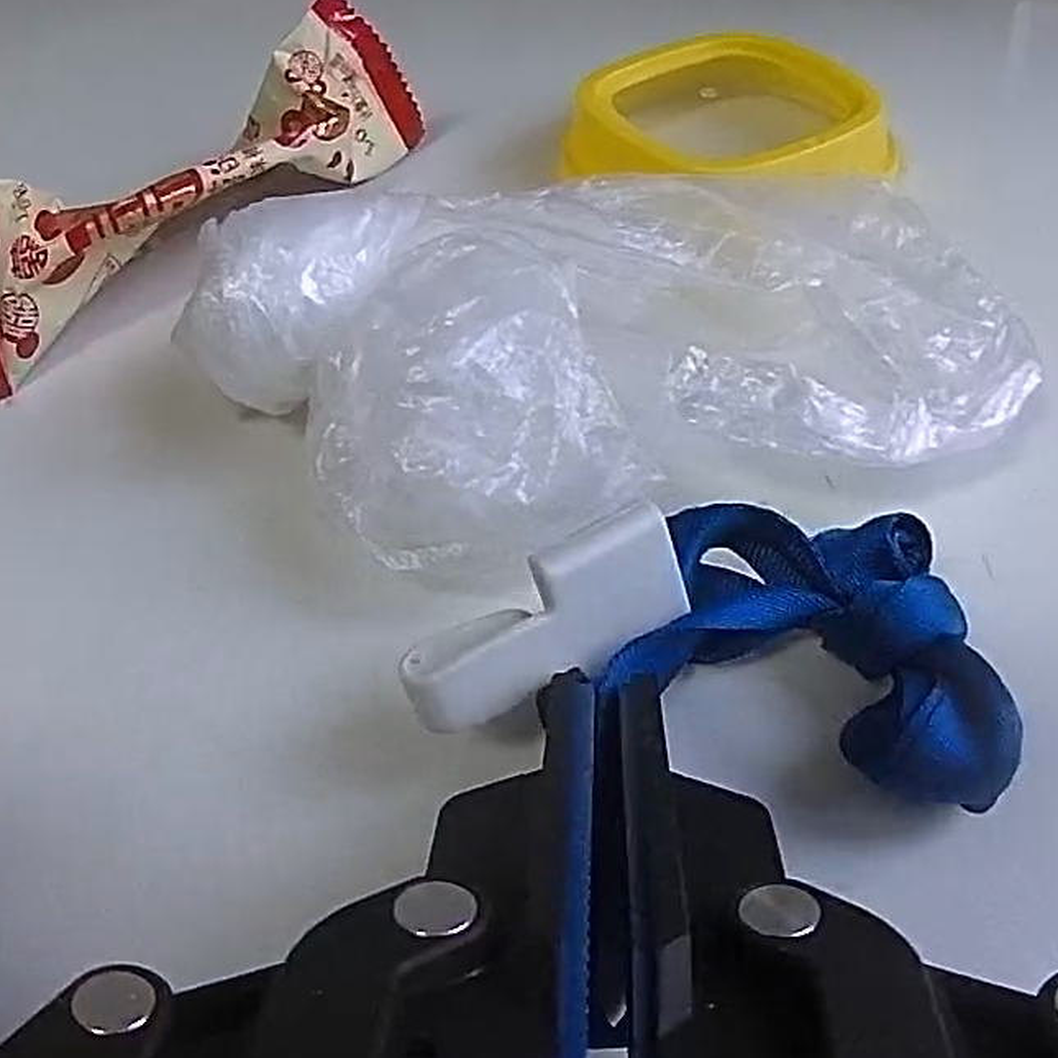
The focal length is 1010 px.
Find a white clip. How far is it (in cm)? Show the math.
Pixel: (550, 617)
Edges: (410, 702), (672, 550)
Size in pixels = √((672 − 410)² + (702 − 550)²) = 303 px
Actual size ≈ 3.7 cm
Depth = focal length × actual size ÷ size in pixels = 1010 × 3.7 ÷ 303 = 12.3 cm
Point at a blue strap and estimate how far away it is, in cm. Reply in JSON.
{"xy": [894, 658], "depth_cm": 12.0}
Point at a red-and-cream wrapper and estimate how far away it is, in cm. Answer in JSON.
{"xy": [164, 207], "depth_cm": 19.2}
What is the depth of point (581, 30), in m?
0.283
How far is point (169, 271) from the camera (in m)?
0.216
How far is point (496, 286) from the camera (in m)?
0.141
